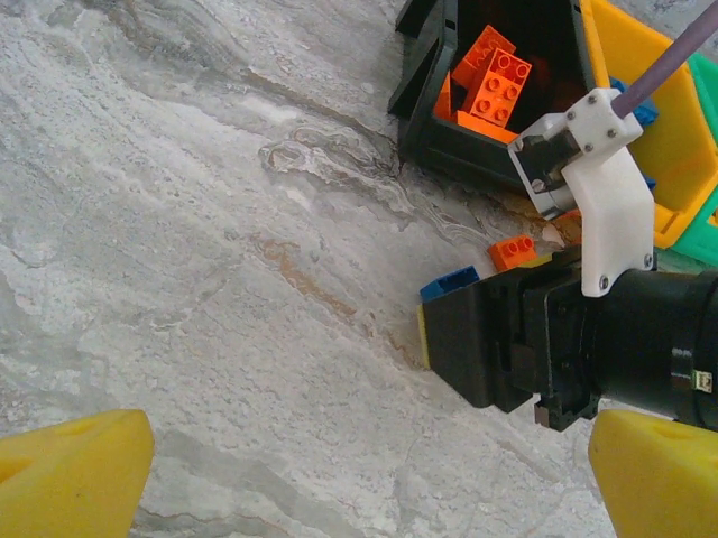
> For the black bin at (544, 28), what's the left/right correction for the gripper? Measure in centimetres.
14.0 centimeters to the right
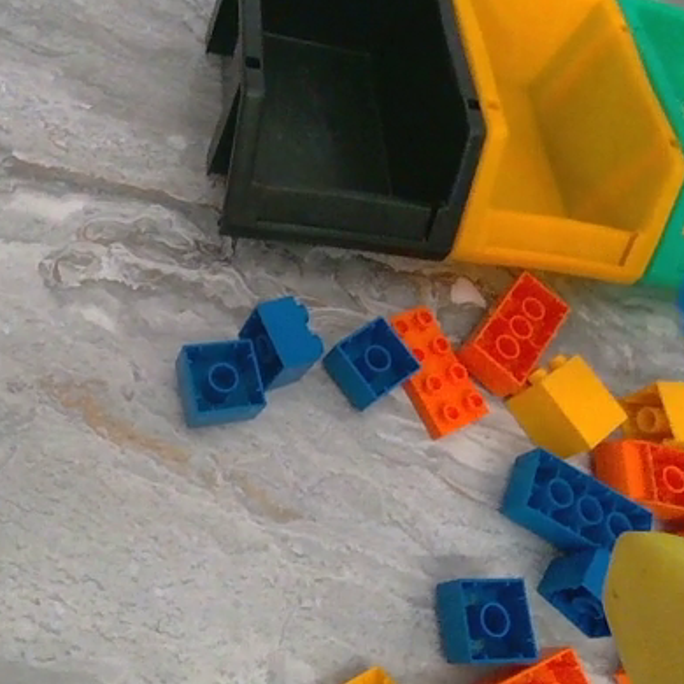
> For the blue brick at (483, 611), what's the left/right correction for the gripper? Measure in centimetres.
9.2 centimeters to the right
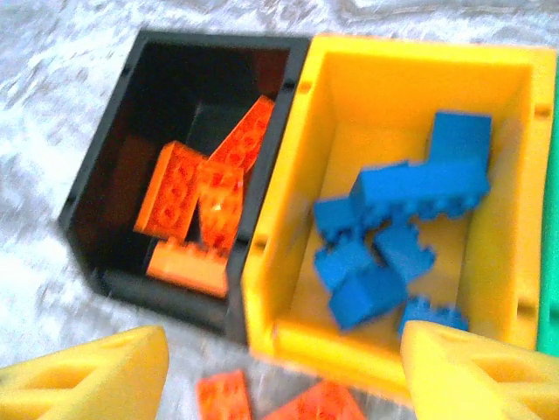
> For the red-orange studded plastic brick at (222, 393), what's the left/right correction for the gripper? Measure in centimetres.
3.8 centimeters to the left
